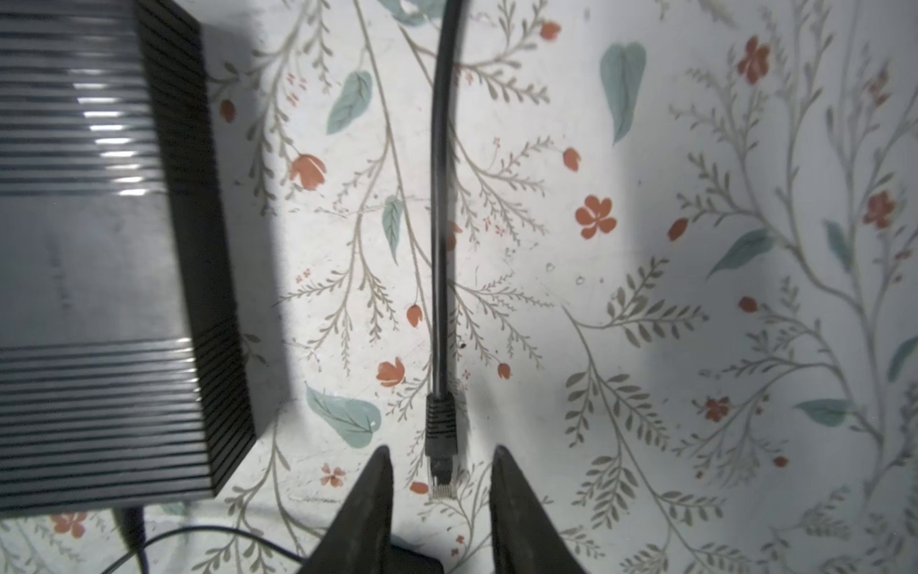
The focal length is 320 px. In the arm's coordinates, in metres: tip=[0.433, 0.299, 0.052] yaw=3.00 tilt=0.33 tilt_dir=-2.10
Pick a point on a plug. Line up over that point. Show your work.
Plug: pixel (440, 432)
Spot straight below the gripper: (427, 397)
Error right in the picture ≈ 0.005 m
Error up in the picture ≈ -0.012 m
Picture right, in the arm's axes = (cos(yaw), sin(yaw)) = (cos(3.00), sin(3.00)) = (-0.990, 0.141)
Picture up, in the arm's axes = (-sin(yaw), cos(yaw)) = (-0.141, -0.990)
Move = error right * picture right + error up * picture up = 0.005 * (-0.990, 0.141) + (-0.012) * (-0.141, -0.990) = (-0.003, 0.013) m
Target = tip + move = (0.433, 0.299) + (-0.003, 0.013) = (0.430, 0.312) m
Distance to move = sqrt((-0.003)^2 + 0.013^2) = 0.013 m
Lined up before moving (within 0.02 m)? 0.013 < 0.02, so yes
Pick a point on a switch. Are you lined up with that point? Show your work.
Switch: pixel (99, 248)
Spot straight below the gripper: (427, 397)
Error right in the picture ≈ -0.090 m
Error up in the picture ≈ 0.059 m
Picture right, in the arm's axes = (cos(yaw), sin(yaw)) = (cos(3.00), sin(3.00)) = (-0.990, 0.141)
Picture up, in the arm's axes = (-sin(yaw), cos(yaw)) = (-0.141, -0.990)
Move = error right * picture right + error up * picture up = -0.090 * (-0.990, 0.141) + 0.059 * (-0.141, -0.990) = (0.081, -0.071) m
Target = tip + move = (0.433, 0.299) + (0.081, -0.071) = (0.514, 0.228) m
Distance to move = sqrt(0.081^2 + (-0.071)^2) = 0.108 m
Lined up (within 0.02 m)? 0.108 >= 0.02, so no
